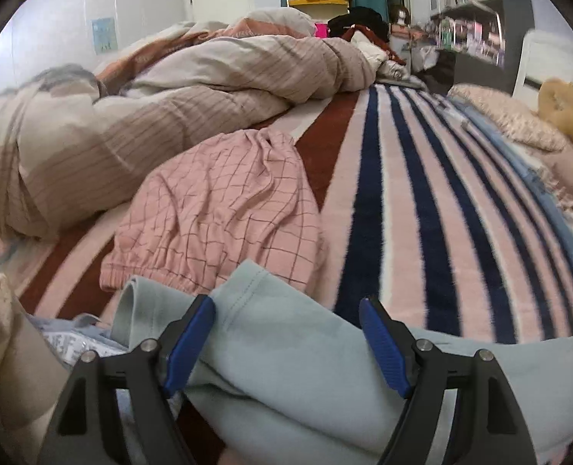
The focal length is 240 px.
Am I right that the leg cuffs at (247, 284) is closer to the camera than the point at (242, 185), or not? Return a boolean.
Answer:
true
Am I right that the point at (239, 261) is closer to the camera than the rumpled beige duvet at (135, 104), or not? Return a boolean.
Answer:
true
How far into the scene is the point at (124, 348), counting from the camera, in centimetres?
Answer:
10.1 centimetres
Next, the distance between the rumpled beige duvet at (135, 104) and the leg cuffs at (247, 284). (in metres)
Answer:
0.306 metres
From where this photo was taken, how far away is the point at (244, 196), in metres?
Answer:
0.168 metres
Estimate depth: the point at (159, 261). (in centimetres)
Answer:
14.0 centimetres
